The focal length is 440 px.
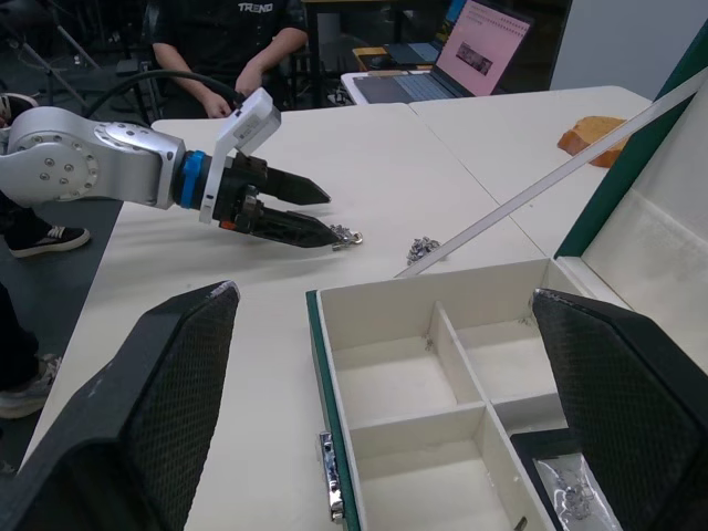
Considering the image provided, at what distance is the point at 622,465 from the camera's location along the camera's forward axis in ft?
0.233

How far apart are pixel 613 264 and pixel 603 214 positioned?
0.108ft

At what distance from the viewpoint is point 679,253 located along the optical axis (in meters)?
0.230

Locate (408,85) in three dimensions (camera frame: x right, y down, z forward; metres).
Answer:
(0.158, -0.507, 1.191)

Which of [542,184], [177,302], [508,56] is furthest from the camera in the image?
[508,56]

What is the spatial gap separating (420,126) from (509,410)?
478mm

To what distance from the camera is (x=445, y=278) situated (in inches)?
10.92

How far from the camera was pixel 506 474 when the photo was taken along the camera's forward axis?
211mm

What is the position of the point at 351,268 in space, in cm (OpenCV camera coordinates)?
(-0.1, 0.0, 37.1)

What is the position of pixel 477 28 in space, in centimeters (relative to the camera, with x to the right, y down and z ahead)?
(32.4, -61.9, 109.7)

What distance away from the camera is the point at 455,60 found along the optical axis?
3.833ft

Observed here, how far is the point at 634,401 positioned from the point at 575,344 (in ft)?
0.057

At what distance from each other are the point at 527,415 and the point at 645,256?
116 millimetres

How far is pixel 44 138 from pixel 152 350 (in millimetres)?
313

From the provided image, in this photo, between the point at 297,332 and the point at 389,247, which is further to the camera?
the point at 389,247

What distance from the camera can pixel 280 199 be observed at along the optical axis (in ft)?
1.371

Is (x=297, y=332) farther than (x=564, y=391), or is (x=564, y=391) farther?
(x=297, y=332)

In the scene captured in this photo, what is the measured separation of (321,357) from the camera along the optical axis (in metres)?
0.231

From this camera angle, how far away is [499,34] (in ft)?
3.325

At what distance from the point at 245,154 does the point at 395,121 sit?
34.3 cm

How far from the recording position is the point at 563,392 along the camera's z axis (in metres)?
0.090

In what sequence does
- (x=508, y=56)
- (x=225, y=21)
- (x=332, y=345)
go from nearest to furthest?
1. (x=332, y=345)
2. (x=508, y=56)
3. (x=225, y=21)

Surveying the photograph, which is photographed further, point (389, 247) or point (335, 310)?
point (389, 247)
